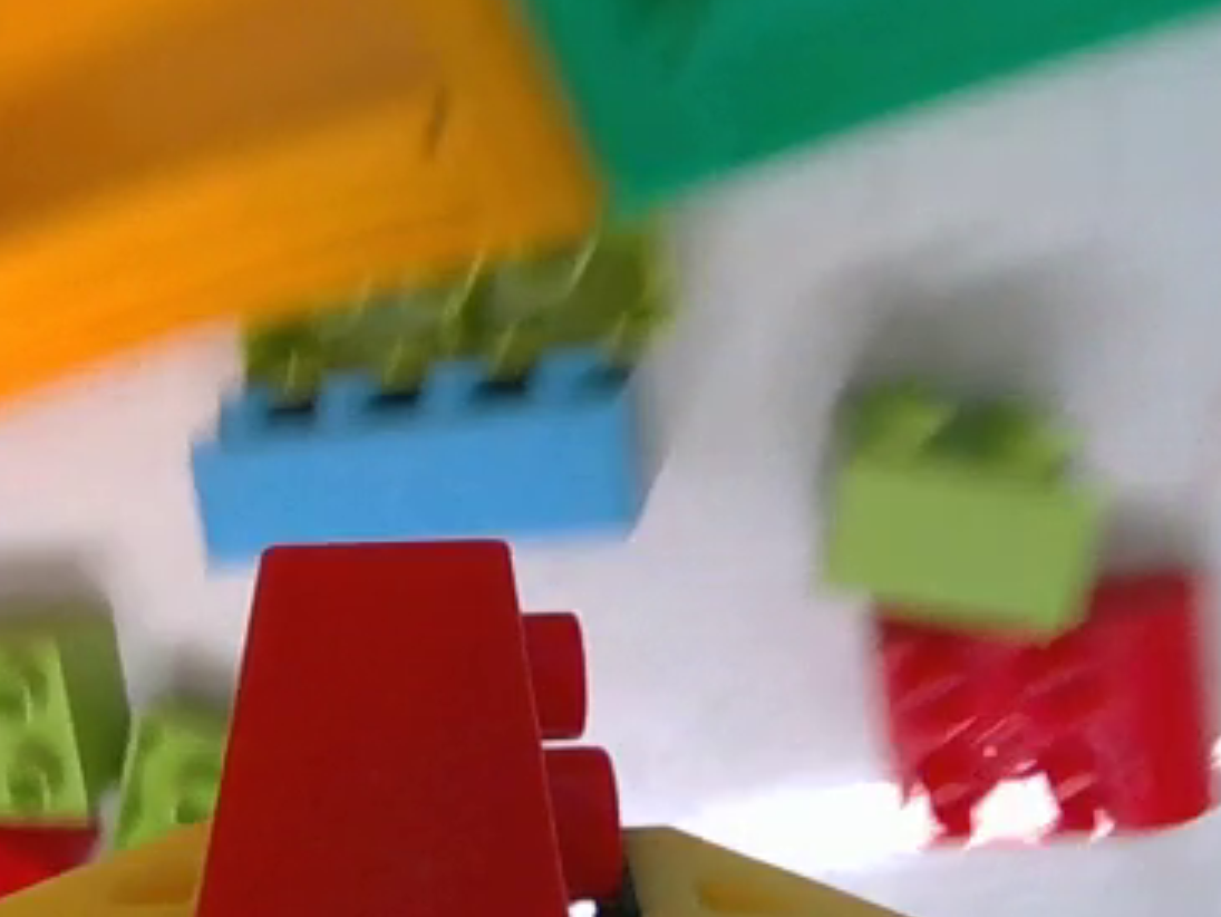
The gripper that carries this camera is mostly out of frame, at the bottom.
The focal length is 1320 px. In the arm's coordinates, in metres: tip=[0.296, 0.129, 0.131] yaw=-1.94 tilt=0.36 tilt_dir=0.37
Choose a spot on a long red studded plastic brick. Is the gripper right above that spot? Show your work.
Long red studded plastic brick: pixel (369, 791)
Going straight down, the gripper lands at: (606, 540)
Offset right in the image ≈ 0.000 m
Offset up in the image ≈ 0.018 m, ignoring height (the point only appears below the landing spot because of the viewpoint)
Image right, in the arm's axes = (cos(yaw), sin(yaw)) = (cos(-1.94), sin(-1.94)) = (-0.361, -0.933)
Image up, in the arm's axes = (-sin(yaw), cos(yaw)) = (0.933, -0.361)
Move = offset right · image right + offset up · image up = 0.000 · (-0.361, -0.933) + 0.018 · (0.933, -0.361) = (0.017, -0.006) m
Target = tip + move = (0.296, 0.129) + (0.017, -0.006) = (0.313, 0.123) m
Distance to move = √(0.017² + (-0.006)²) = 0.018 m
Lined up (within 0.02 m)? 0.018 < 0.02, so yes
